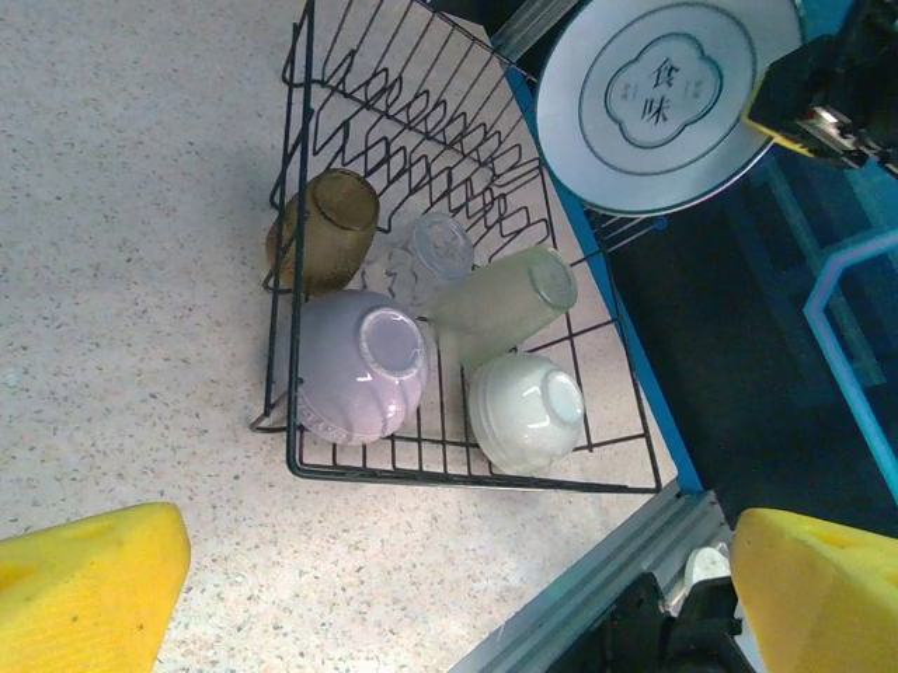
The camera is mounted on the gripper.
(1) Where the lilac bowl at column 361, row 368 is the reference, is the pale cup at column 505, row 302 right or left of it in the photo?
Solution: right
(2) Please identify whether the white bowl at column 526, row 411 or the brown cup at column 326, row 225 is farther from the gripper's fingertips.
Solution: white bowl
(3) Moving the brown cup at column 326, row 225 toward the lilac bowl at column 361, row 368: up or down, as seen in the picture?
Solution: down
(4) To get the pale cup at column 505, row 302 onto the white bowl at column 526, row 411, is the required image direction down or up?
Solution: down
